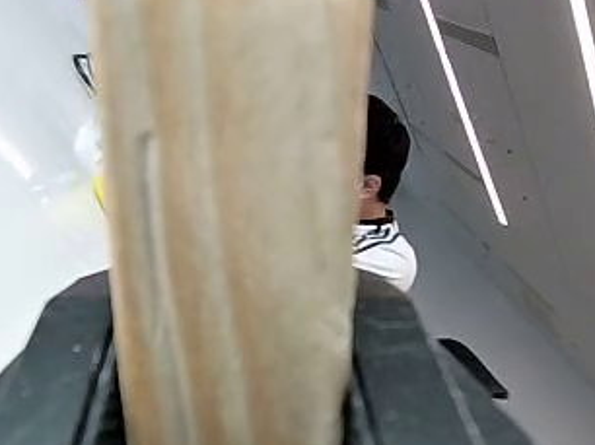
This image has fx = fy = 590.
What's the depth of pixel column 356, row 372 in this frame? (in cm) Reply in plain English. 6.3 cm from the camera.
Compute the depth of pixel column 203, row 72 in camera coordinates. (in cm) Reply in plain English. 5.2 cm or so.
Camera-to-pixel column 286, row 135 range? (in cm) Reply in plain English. 5.4 cm or so.
